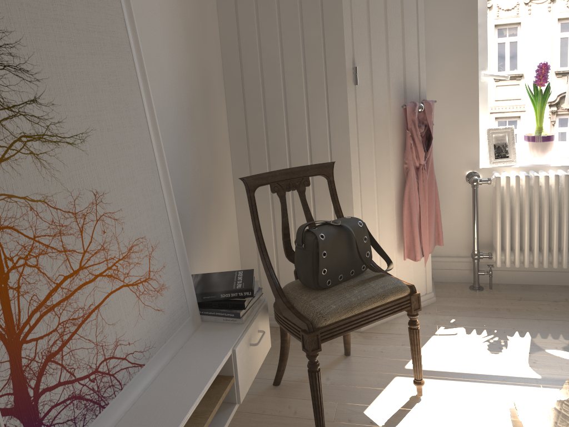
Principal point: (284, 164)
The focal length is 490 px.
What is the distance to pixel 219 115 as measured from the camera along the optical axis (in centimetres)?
236

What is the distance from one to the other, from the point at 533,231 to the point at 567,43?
3.62 ft

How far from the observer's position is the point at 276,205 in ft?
8.13

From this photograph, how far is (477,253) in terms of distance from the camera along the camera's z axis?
110 inches

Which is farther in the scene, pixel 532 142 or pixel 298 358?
pixel 532 142

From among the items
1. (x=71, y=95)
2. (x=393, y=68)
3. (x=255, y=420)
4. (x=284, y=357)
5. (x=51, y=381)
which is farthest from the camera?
(x=393, y=68)

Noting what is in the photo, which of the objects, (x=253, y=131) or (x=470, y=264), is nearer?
(x=253, y=131)

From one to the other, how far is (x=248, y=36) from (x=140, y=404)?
1.66 meters

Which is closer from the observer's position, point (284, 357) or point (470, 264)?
point (284, 357)

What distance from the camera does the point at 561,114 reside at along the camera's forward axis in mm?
2897

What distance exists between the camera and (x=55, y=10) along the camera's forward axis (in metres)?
1.24

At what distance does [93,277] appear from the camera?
4.05ft

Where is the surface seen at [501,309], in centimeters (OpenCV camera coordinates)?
(114, 77, 257)

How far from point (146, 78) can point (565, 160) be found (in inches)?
96.3

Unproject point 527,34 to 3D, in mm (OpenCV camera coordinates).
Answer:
(1423, -757, 2869)

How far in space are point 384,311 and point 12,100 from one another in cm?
139

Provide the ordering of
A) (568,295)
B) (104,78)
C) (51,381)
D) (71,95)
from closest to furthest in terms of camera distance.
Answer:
1. (51,381)
2. (71,95)
3. (104,78)
4. (568,295)

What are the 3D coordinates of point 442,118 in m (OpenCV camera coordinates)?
(0.91, -0.26, 2.82)

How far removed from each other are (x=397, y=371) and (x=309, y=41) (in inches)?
59.9

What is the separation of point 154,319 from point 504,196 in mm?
2043

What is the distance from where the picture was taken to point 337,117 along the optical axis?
2324mm

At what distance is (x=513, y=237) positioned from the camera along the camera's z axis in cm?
273

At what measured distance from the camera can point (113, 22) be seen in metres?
1.48
